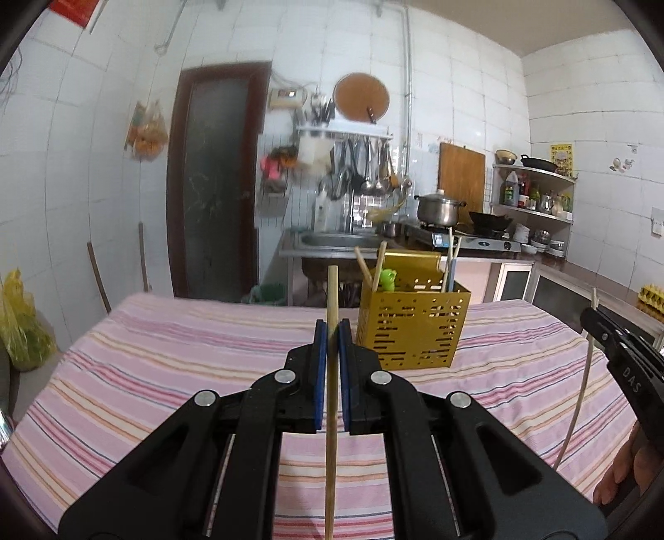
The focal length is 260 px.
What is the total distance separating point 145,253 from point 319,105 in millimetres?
1551

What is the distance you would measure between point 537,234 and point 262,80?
233.8 cm

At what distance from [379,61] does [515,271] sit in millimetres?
1643

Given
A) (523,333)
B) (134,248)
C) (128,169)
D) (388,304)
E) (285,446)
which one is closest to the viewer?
(285,446)

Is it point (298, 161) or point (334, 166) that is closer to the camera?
point (298, 161)

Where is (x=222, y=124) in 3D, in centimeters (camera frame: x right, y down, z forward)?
(-69.5, -89.0, 135.3)

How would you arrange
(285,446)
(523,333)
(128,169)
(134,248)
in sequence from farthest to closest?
(134,248), (128,169), (523,333), (285,446)

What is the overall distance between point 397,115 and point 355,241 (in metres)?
0.938

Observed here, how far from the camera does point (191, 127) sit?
51.96 inches

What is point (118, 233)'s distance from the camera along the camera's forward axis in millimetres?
1172

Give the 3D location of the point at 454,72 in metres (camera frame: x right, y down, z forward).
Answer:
(0.961, -1.506, 1.411)

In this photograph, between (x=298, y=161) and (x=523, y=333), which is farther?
(x=298, y=161)

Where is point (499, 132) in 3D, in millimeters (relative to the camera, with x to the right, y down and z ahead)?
(1404, -1106, 1593)

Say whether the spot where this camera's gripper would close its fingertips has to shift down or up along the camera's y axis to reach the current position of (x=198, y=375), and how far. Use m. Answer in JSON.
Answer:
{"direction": "down", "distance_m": 0.116}

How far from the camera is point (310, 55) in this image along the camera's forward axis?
1.274m

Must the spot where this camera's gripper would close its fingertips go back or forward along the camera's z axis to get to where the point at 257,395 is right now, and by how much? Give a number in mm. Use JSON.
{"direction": "back", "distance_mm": 67}

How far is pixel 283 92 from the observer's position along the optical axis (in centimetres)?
131.3

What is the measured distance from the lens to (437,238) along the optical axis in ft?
3.950

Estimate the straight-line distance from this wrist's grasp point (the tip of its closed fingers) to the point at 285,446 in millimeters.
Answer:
180

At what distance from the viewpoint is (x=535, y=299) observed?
1.256 metres

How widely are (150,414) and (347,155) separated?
1.524 meters

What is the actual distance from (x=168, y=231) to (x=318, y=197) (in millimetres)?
1046

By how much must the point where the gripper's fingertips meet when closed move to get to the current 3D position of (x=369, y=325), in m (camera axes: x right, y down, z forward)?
(0.051, 0.047, 0.203)

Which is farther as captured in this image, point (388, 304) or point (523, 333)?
point (523, 333)

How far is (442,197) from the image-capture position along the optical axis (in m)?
1.271

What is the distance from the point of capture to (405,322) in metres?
0.334

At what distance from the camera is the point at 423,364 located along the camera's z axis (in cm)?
35.6
